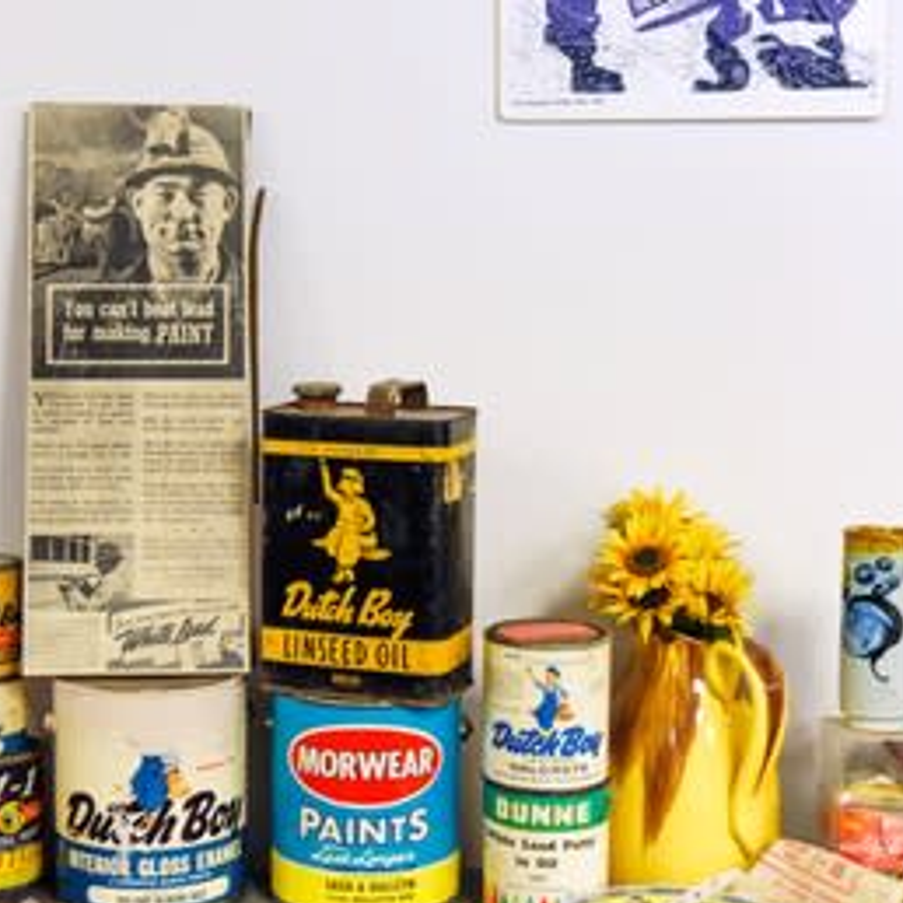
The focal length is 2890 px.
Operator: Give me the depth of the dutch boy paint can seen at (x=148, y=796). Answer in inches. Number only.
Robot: 91.8
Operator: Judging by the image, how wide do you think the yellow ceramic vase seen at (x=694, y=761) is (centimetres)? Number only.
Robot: 13.3
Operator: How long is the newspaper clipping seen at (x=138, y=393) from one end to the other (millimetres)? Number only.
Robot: 470
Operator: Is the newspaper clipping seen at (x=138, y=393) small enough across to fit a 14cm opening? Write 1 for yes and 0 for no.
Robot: 0
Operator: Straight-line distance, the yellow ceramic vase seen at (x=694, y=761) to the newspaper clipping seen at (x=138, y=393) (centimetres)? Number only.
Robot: 54.8
